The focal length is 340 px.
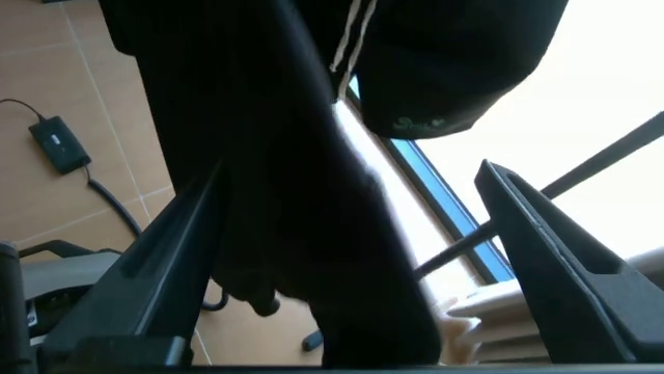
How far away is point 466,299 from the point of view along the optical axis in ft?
3.709

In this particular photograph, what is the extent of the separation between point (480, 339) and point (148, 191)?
1.231m

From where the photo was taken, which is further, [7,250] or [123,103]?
[123,103]

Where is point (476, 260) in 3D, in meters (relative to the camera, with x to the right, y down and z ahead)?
(0.559, 0.280, 1.293)

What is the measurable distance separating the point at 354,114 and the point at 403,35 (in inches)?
40.29

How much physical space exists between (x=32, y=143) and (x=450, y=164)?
5.315 ft

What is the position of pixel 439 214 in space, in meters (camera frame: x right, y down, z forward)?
(0.444, 0.109, 1.389)

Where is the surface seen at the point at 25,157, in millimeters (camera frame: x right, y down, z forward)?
(-1062, -107, 1127)

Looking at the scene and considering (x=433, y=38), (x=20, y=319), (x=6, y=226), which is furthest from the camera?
(x=6, y=226)

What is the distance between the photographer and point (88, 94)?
1293 mm

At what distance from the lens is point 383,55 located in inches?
23.29

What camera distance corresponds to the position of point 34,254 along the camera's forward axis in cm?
81.1

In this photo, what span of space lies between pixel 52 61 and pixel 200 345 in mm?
1276

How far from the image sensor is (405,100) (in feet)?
1.990

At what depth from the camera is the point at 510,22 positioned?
0.501m

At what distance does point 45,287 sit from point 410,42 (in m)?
0.932

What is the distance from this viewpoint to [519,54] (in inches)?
20.65

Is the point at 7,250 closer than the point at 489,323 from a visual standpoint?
Yes

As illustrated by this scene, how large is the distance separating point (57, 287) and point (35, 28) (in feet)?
4.145

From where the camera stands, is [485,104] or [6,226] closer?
[485,104]

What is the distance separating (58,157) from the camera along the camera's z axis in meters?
1.119

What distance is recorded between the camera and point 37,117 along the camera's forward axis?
1.200 metres

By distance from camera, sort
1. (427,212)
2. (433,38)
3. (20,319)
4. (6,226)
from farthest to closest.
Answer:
(427,212) → (6,226) → (433,38) → (20,319)
